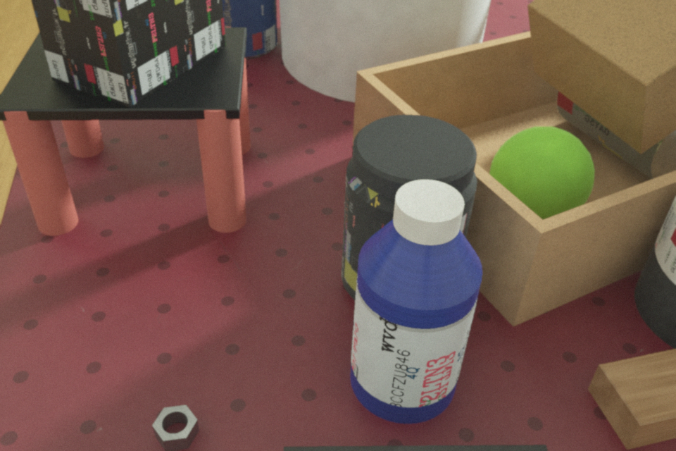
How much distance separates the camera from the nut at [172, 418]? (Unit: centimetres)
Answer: Approximately 34.9 cm
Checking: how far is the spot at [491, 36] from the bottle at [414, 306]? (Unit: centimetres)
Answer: Approximately 50.1 cm
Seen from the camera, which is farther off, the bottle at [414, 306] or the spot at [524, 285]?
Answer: The spot at [524, 285]
